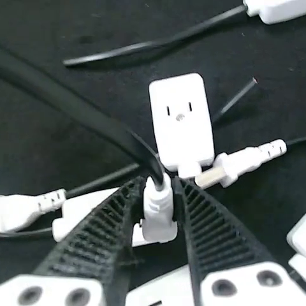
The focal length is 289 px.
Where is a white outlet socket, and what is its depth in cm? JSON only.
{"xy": [181, 122], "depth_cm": 15.3}
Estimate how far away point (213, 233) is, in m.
0.095
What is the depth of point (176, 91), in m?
0.159
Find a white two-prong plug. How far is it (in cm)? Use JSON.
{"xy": [158, 217], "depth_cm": 12.0}
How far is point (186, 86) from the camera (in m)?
0.159
